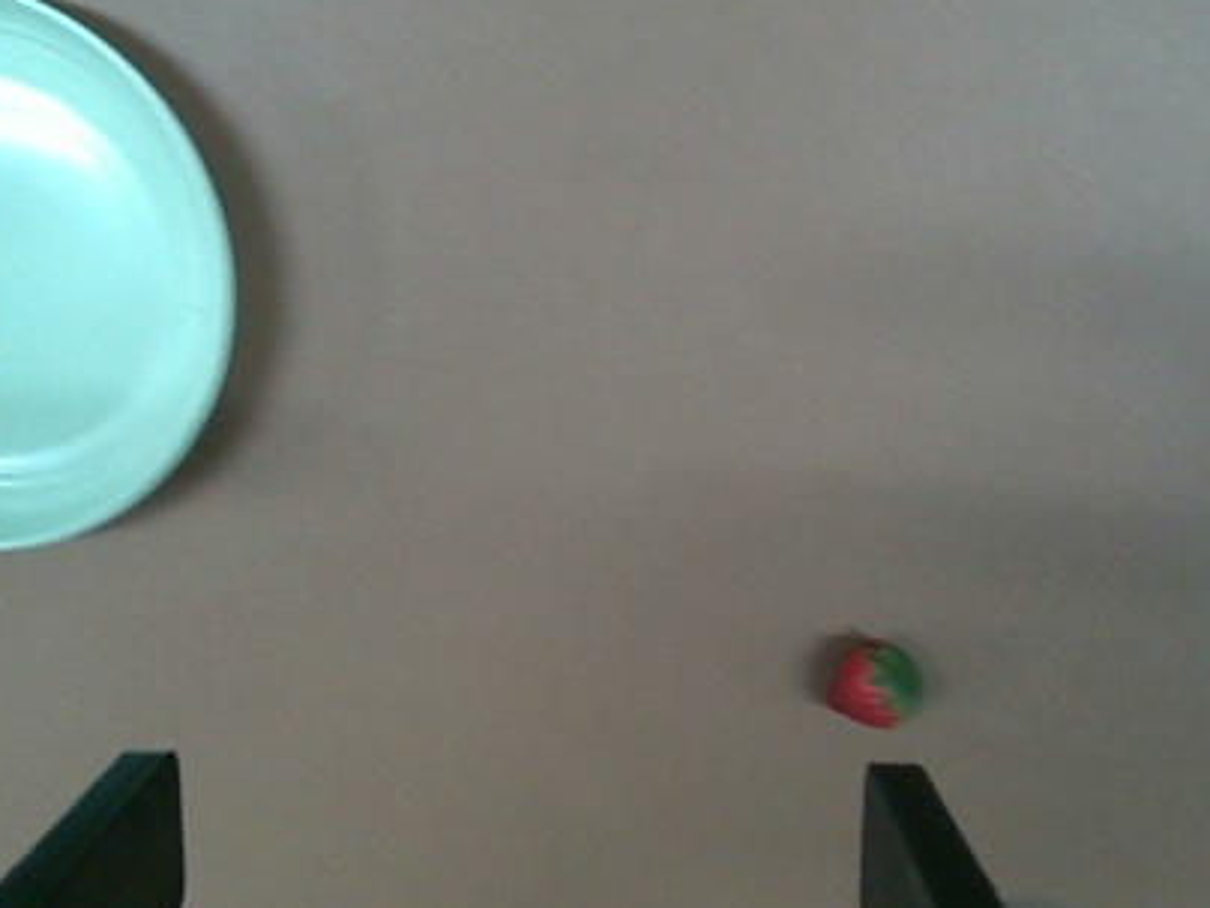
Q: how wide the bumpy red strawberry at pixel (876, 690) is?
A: Best guess: 3.1cm.
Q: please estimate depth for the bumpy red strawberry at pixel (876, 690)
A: It's about 41.9cm away.
